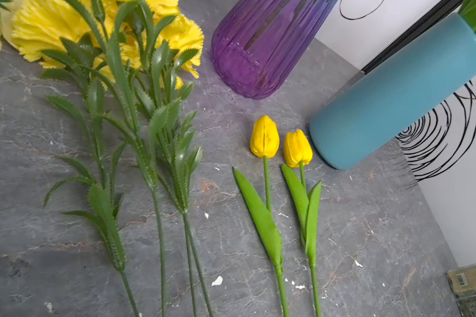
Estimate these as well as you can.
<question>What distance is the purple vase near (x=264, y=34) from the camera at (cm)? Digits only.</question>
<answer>31.0</answer>
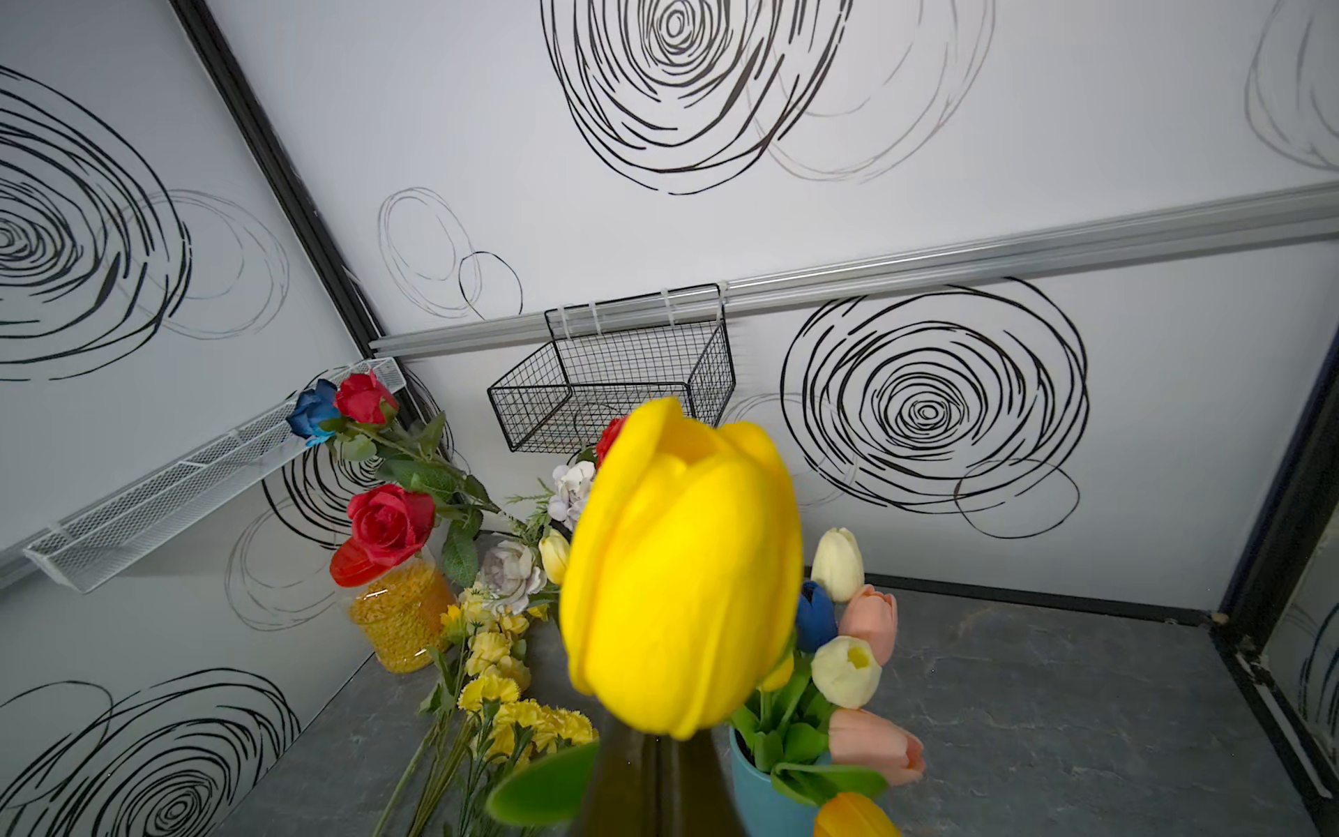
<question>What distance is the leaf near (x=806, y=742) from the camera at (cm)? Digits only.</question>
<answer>28.9</answer>
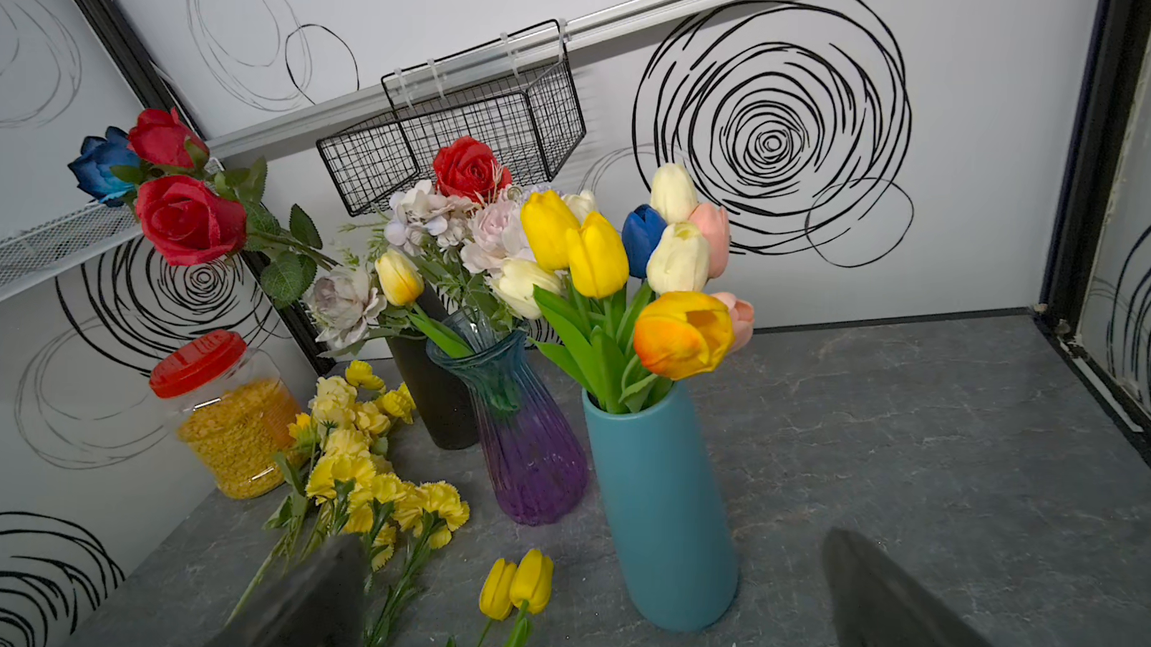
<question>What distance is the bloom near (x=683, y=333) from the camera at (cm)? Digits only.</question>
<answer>17.1</answer>
